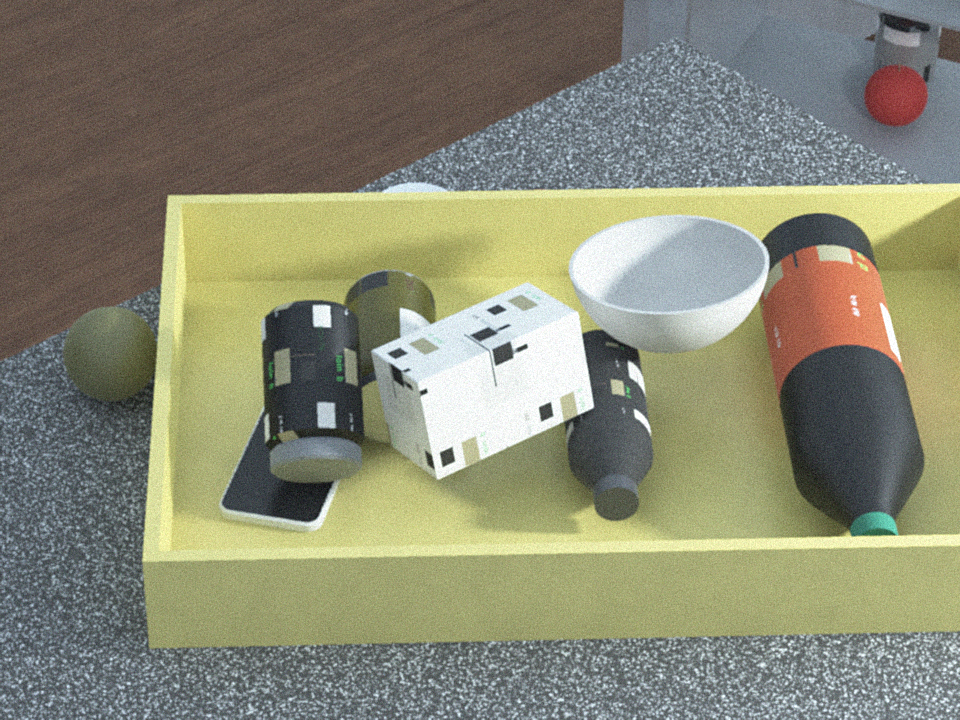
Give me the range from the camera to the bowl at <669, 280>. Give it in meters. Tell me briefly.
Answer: Roughly 2.10 metres.
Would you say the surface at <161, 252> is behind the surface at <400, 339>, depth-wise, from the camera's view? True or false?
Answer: True
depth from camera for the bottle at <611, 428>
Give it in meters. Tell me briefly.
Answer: 1.98 metres from the camera.
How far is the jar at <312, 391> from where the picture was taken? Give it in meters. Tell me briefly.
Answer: The jar at <312, 391> sits about 1.95 metres away.
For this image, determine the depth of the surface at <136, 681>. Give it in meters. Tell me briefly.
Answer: The surface at <136, 681> sits about 1.87 metres away.
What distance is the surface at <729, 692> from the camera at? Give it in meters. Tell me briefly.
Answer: The depth is 1.86 metres.
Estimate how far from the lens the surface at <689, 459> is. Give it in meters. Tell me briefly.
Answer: I'd say 2.04 metres.
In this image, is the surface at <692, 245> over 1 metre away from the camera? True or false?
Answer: True
